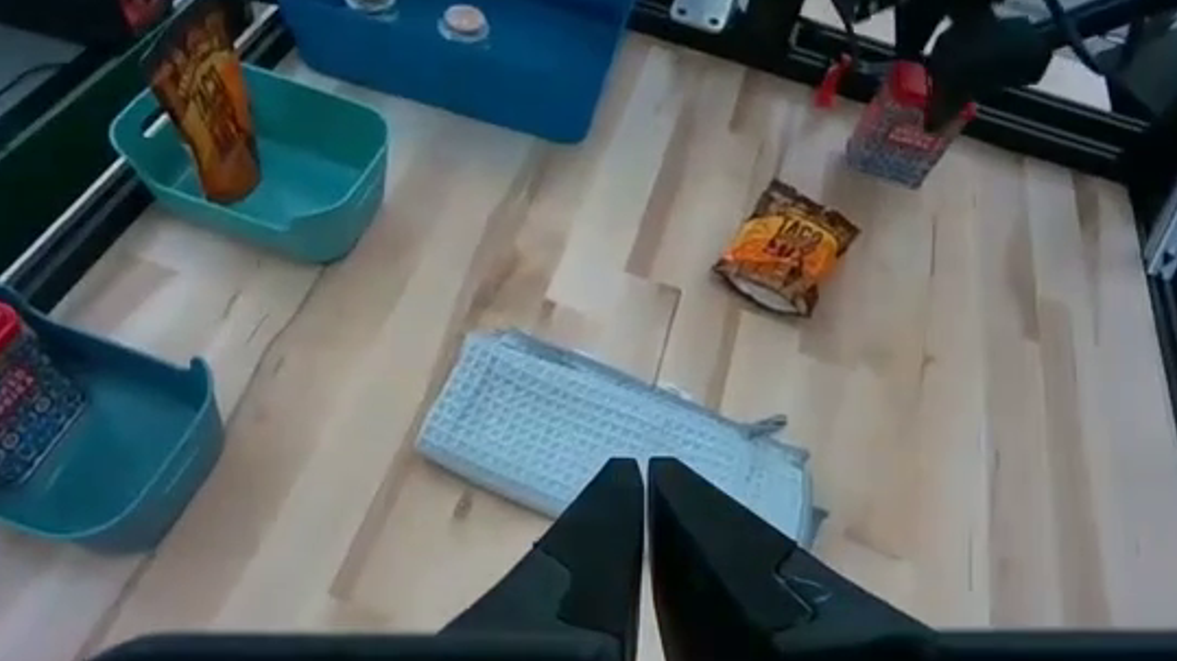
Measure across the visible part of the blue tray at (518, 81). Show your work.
Real span ≈ 26.1 cm
Edge pixels: (300, 52), (614, 52)
Apparent span = 614 - 300 = 314 px
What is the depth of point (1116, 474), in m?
0.468
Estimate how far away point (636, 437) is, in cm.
40.5
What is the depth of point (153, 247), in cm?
45.6
